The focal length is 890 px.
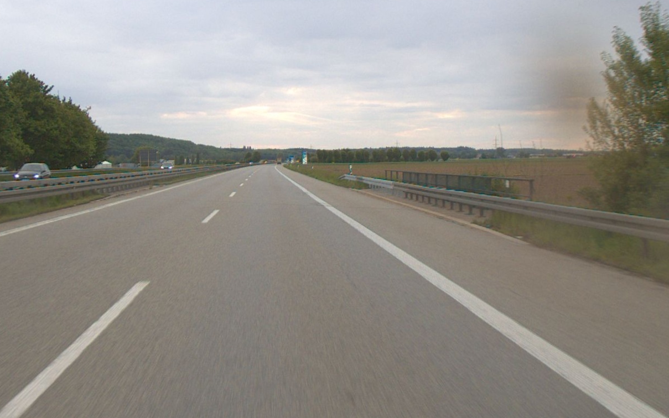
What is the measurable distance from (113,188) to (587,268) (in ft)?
102

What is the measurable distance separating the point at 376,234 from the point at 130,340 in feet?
41.3

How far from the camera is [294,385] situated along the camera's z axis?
6.31 meters

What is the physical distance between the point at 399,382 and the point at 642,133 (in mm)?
22931

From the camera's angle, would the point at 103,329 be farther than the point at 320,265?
No

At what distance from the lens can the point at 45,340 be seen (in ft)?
25.1

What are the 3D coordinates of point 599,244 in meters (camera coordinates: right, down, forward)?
(4.51, 0.56, 15.59)

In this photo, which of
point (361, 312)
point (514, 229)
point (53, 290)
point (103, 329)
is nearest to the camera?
point (103, 329)

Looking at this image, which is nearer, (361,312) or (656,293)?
(361,312)

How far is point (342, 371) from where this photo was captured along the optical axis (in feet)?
22.0

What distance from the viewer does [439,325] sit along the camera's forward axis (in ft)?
28.8

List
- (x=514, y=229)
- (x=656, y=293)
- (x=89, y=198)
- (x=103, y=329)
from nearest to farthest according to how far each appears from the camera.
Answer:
(x=103, y=329) → (x=656, y=293) → (x=514, y=229) → (x=89, y=198)

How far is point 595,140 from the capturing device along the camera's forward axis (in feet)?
93.2

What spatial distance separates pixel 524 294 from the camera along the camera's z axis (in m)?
11.0

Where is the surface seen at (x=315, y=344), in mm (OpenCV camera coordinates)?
(-164, 1102, 7716)

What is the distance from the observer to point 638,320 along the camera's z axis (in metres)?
9.33

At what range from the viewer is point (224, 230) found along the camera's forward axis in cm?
2041

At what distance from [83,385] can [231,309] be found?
3.43 metres

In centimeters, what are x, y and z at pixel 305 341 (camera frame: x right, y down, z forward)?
(-25, 110, 783)

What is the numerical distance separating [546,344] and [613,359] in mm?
664

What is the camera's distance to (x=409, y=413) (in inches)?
223

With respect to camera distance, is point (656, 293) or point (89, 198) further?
point (89, 198)

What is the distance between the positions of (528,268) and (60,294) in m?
7.12
